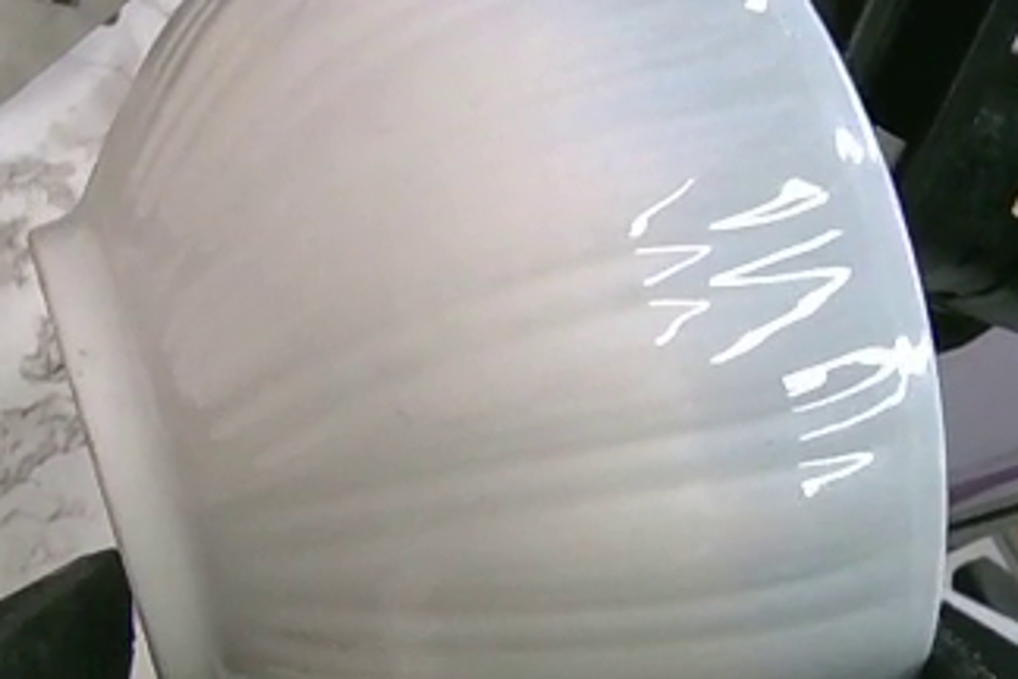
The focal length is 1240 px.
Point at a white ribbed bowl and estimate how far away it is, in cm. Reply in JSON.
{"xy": [526, 322], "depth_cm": 9.5}
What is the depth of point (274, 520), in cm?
10.6
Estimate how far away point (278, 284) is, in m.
0.102
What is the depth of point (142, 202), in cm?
11.2
